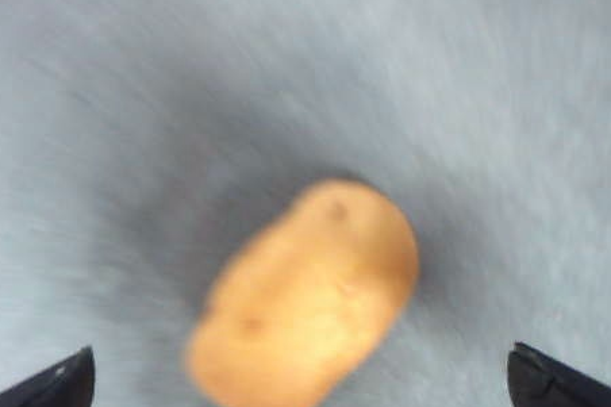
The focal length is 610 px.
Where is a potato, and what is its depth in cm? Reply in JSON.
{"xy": [303, 303], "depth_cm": 20.8}
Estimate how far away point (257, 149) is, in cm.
27.8
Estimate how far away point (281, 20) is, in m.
0.29
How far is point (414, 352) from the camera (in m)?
0.25
